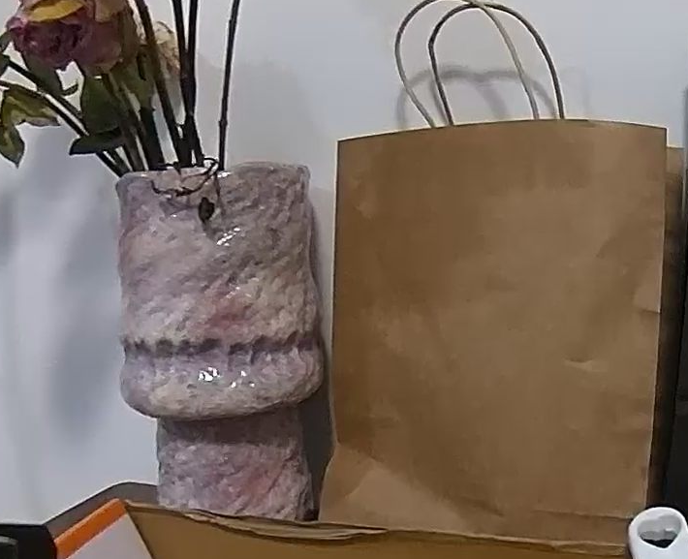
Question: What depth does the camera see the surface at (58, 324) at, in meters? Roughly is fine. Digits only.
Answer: 0.64

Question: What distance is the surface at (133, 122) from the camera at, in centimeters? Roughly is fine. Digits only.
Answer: 44

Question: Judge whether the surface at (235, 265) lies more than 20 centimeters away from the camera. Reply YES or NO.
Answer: YES.

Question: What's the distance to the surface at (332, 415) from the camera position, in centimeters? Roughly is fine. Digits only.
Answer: 49

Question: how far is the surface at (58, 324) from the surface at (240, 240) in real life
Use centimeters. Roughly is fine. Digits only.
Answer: 32

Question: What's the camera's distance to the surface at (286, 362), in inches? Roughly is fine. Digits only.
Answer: 17

